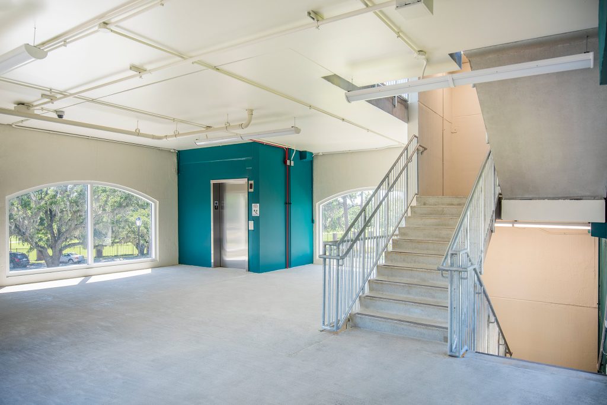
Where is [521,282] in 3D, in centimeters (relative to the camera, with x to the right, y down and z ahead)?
(475, 175, 844)

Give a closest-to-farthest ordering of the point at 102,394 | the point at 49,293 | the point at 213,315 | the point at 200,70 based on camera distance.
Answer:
1. the point at 102,394
2. the point at 200,70
3. the point at 213,315
4. the point at 49,293

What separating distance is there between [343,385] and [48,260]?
24.4 ft

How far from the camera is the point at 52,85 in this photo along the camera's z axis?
5152mm

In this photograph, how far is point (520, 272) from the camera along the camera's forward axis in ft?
27.8

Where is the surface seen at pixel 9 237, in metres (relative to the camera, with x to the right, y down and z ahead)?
(-5.67, 0.67, 7.47)

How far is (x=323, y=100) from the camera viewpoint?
19.3 ft

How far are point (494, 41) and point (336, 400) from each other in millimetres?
3671

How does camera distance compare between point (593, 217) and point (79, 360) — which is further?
point (593, 217)

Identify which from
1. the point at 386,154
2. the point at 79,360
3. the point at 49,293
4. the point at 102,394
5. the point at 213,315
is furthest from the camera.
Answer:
the point at 386,154

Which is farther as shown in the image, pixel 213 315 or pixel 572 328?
pixel 572 328

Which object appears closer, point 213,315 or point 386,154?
point 213,315

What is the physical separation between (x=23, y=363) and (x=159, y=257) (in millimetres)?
6374

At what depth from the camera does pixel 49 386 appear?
325 cm

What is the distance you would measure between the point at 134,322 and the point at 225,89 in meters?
3.37

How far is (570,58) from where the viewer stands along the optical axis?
3354 mm

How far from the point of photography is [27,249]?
7727 mm

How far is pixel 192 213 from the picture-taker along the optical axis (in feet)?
33.7

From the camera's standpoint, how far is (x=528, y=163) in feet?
16.3

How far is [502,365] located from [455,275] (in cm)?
90

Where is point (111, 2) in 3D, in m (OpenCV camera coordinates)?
(-1.56, -1.62, 3.14)

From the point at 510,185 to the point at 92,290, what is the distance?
727 centimetres

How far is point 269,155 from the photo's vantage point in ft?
31.3
